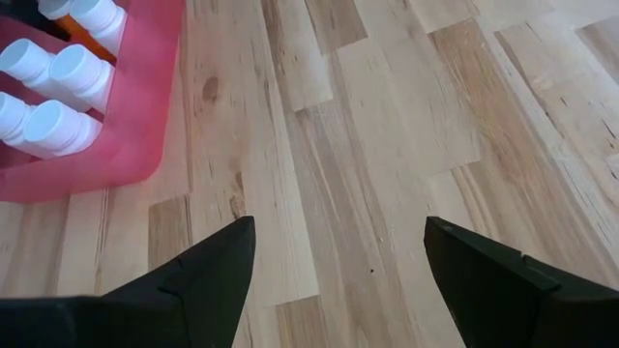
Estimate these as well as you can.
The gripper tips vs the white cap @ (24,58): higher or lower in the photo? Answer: lower
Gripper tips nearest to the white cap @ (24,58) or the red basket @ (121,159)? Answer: the red basket
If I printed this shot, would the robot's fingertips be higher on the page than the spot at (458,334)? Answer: yes
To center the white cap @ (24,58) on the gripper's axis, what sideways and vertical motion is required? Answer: left: 26.5 cm / up: 5.6 cm
